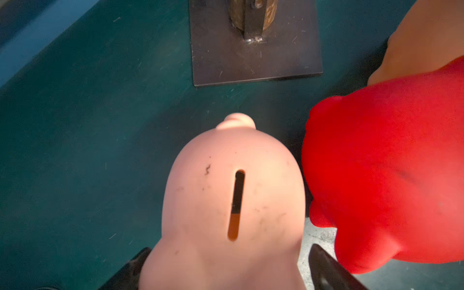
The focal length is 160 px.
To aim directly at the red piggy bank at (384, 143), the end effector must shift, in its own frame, up.
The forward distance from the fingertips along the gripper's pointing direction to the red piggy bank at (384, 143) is 1.8 centimeters.
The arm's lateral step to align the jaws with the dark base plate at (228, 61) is 0.2 centimeters to the left.
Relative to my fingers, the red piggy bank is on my right.
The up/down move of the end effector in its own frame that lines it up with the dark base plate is 8.9 centimeters up.
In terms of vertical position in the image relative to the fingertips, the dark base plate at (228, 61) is further up.
